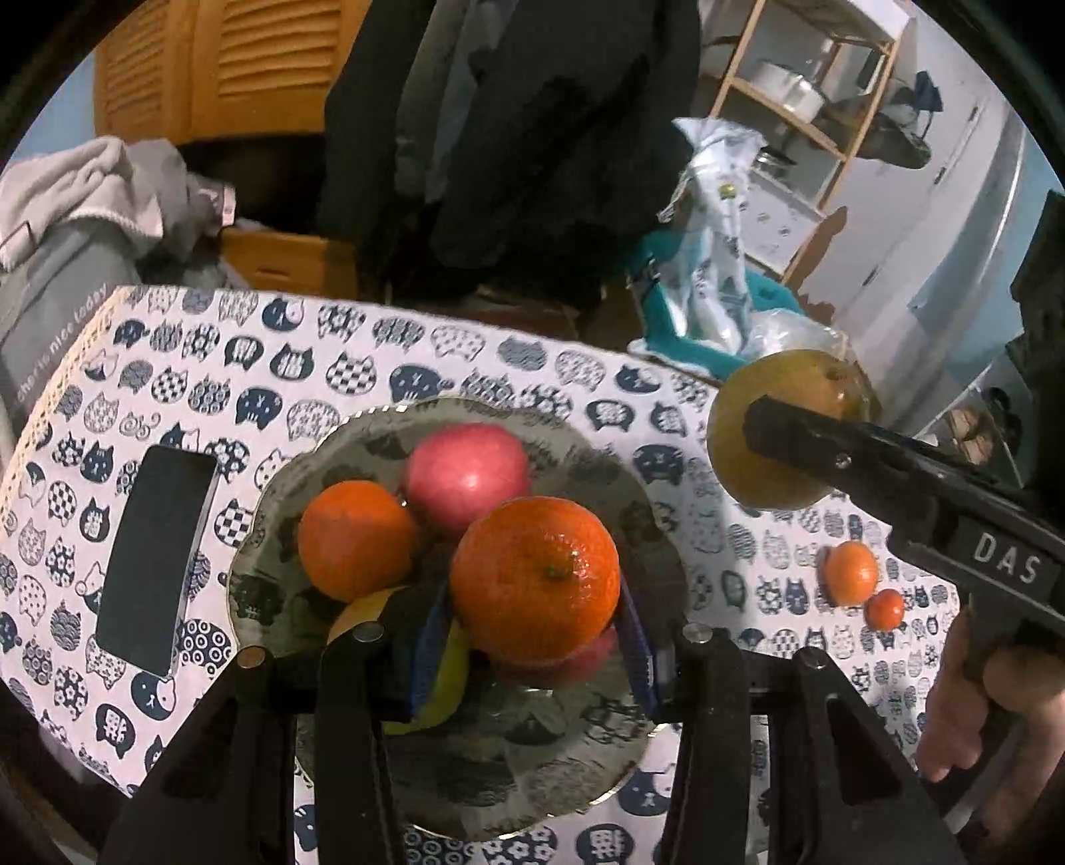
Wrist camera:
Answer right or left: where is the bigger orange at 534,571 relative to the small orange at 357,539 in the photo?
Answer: Right.
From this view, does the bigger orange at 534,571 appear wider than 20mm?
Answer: Yes.
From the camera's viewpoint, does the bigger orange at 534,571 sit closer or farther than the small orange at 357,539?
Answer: Closer.
